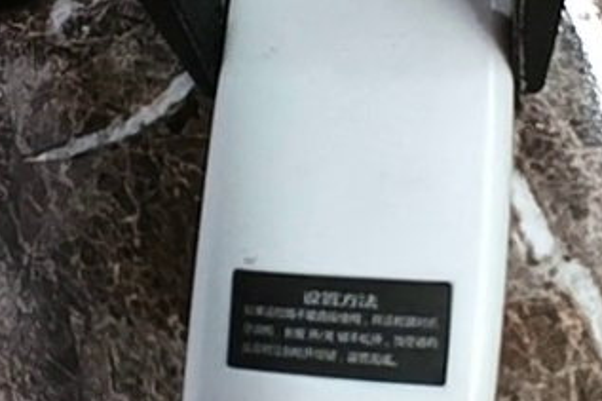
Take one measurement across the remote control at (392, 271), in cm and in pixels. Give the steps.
Real size ≈ 5.3 cm
Opposite edges: (195, 255), (506, 281)
Size in the image = √((506 - 195)² + (281 - 255)²) = 312 px
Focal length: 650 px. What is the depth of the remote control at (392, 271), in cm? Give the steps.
Depth = focal length × real size / size in the image = 650 × 5.3 / 312 = 11.0 cm
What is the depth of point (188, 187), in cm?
13.3
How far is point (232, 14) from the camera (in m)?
0.12
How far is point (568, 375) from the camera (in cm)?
11.1
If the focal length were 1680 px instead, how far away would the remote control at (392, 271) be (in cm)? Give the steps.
Depth = focal length × real size / size in the image = 1680 × 5.3 / 312 = 28.5 cm
